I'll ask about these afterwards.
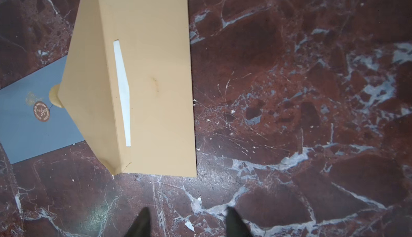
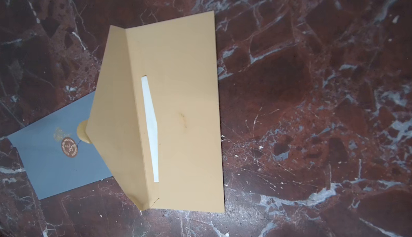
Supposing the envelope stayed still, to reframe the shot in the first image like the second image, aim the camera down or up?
up
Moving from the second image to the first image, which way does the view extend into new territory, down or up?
down
